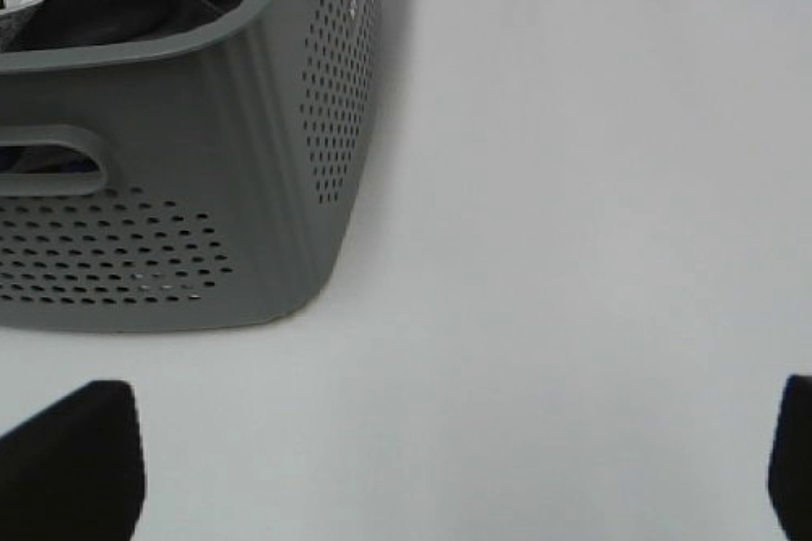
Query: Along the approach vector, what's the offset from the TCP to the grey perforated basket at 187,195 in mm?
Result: 217
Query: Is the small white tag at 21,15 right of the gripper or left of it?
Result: left
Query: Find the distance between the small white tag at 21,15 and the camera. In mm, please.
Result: 397
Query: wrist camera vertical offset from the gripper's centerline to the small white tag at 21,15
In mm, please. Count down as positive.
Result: -27
